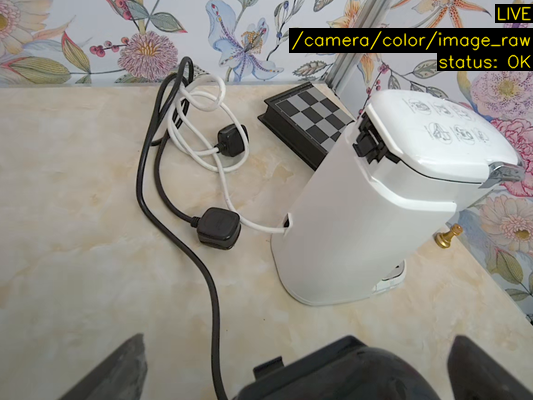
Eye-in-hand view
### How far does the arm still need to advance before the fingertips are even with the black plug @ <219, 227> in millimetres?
227

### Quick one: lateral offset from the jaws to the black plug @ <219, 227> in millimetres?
left by 90

